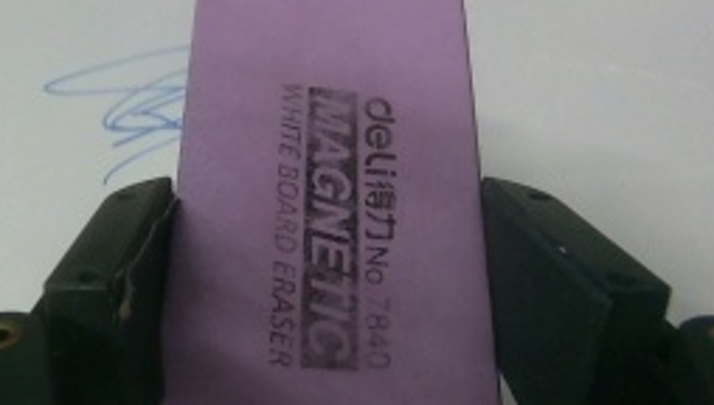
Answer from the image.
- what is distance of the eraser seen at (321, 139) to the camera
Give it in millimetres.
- 97 mm.
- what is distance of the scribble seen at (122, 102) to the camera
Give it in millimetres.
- 258 mm.
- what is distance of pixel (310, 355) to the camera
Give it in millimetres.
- 86 mm.
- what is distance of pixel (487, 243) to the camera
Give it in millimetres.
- 96 mm.
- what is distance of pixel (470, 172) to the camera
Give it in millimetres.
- 100 mm.
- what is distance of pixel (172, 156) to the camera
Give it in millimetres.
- 237 mm.
